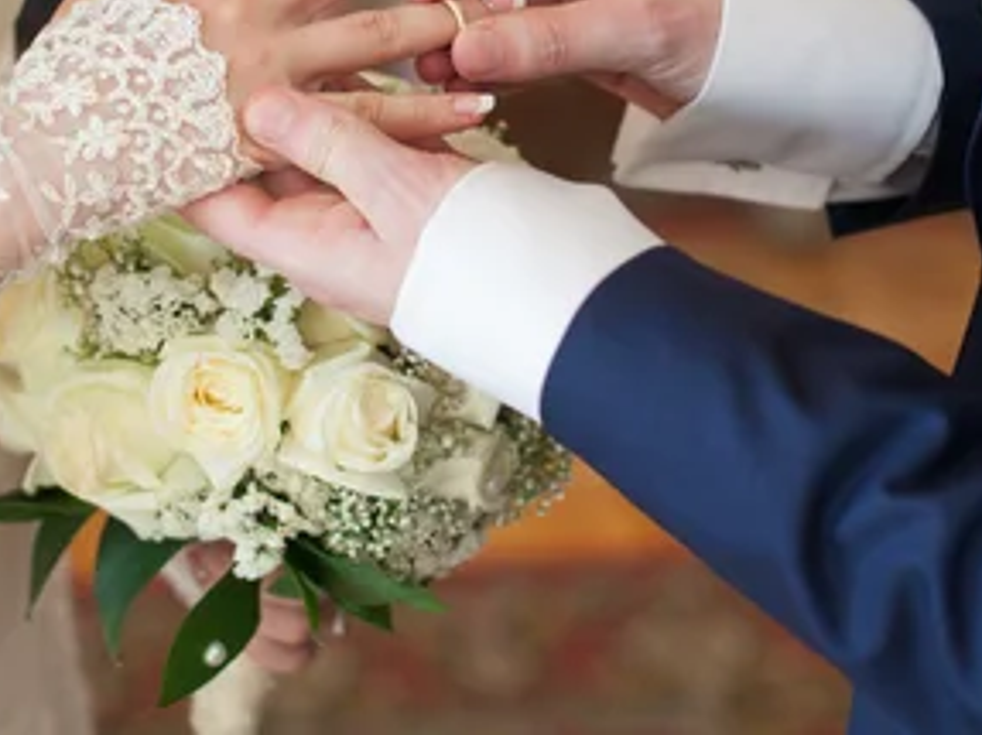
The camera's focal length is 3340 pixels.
I'd like the distance from the camera to the white shirt cuff located at (798, 90). (Unit: cm) Tell me briefly.
The camera is 125.5 cm from the white shirt cuff located at (798, 90).
Where along the depth axis is the white lace fingerless glove, counting from the camera in cm? Tell me briefly.
I'd say 114.8 cm.
Find the distance between point (203, 476) and the camera. (Unit: cm) Tell me briefly.
120.3 cm or so.
Camera-to-point (87, 333) range in cm? Tell me briefly.
Maybe 121.6 cm.
What's the range from the camera to point (241, 418) in cm? Tell me briefly.
I'd estimate 117.7 cm.
the depth at point (172, 186) in cm? Tell me briefly.
I'd say 115.5 cm.
